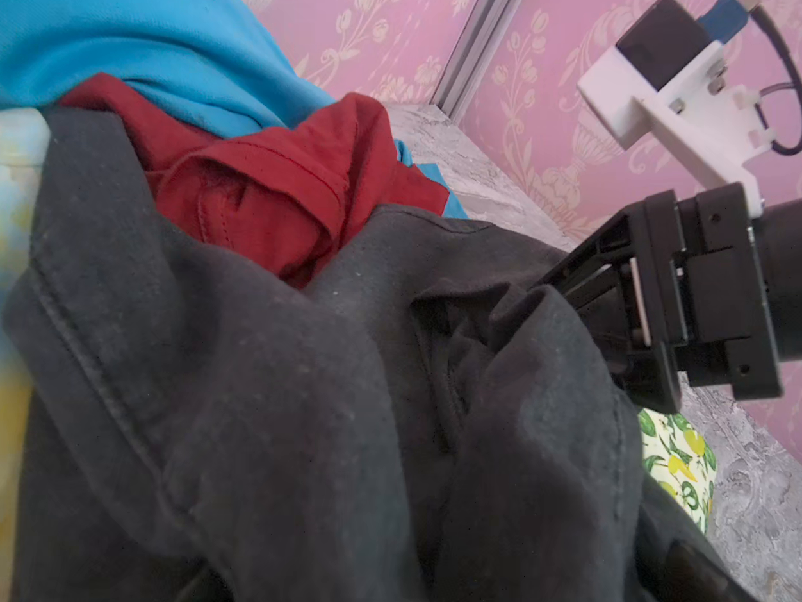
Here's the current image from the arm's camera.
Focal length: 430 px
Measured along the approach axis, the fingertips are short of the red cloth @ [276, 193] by 14 centimeters.
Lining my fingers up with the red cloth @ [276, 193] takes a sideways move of 8 centimeters left.
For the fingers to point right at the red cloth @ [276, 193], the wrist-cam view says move up.
